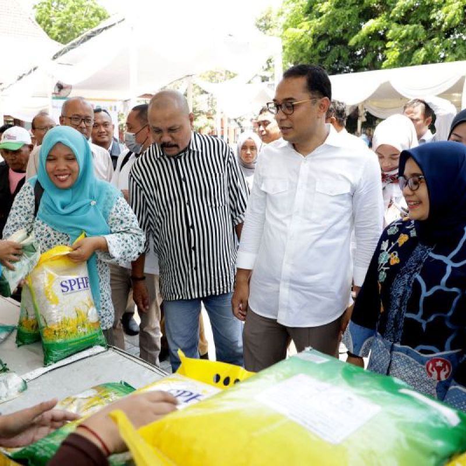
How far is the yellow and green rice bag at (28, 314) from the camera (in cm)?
198.3
